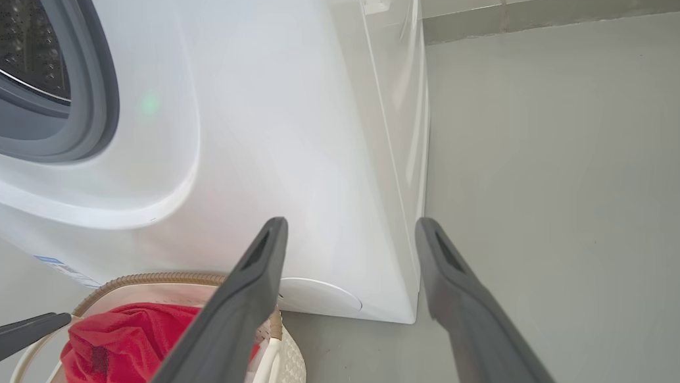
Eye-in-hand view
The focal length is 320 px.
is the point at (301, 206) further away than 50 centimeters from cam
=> Nope
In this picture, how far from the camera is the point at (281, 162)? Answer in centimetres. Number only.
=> 21.8
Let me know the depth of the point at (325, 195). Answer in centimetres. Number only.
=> 23.6
